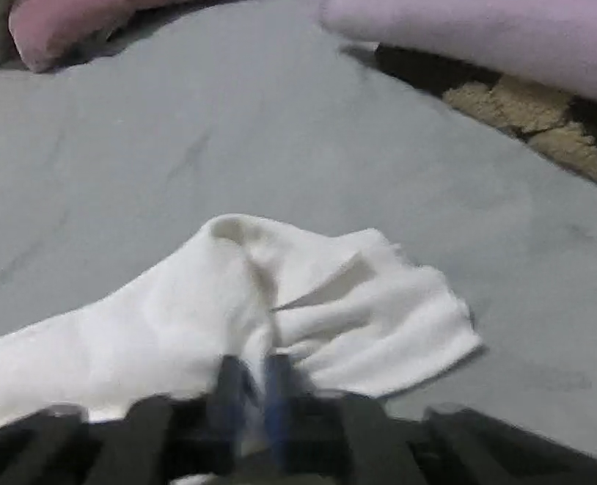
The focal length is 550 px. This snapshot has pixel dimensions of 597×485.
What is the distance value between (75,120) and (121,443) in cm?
31.1

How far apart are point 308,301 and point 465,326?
0.150 feet

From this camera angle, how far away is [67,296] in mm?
213

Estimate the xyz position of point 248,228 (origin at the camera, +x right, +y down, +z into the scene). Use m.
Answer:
(-0.015, -0.004, 0.167)

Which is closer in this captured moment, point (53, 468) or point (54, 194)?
point (53, 468)

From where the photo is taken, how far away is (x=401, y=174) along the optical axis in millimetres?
228

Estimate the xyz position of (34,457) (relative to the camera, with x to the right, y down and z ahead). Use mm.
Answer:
(-38, 32, 69)

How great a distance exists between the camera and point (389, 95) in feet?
0.909

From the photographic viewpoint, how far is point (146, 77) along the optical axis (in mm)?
361

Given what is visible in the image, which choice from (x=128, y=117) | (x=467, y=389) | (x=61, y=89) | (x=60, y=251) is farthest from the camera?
(x=61, y=89)

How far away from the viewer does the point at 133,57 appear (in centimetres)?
39.7

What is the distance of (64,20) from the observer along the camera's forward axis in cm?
40.0

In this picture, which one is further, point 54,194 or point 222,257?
point 54,194

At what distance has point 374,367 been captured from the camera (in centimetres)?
14.3

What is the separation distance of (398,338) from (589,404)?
0.203ft

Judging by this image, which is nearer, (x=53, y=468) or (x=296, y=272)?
(x=53, y=468)

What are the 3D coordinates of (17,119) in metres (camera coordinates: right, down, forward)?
(-0.213, -0.095, 0.370)

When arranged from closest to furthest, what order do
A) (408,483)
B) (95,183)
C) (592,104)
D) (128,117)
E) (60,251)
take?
(408,483), (592,104), (60,251), (95,183), (128,117)

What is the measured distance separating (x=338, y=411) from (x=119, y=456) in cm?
3.9

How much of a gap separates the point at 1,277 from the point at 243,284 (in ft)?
0.483

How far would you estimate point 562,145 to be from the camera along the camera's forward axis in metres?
0.215

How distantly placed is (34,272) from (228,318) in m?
0.128

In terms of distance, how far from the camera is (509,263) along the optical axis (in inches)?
7.16
